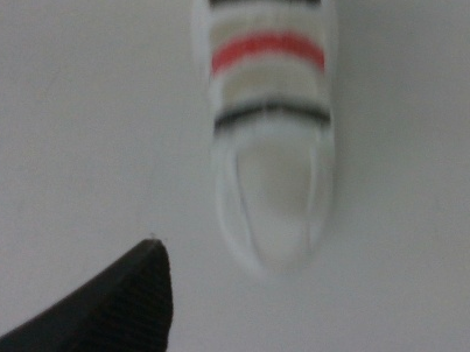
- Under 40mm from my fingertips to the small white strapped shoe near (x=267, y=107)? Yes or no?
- no
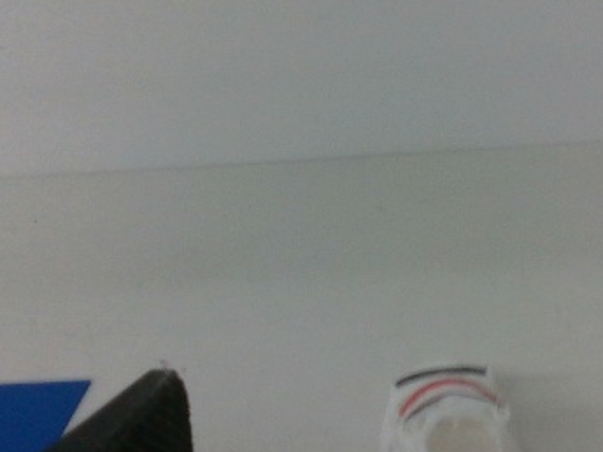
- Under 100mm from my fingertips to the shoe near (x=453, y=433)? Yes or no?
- no
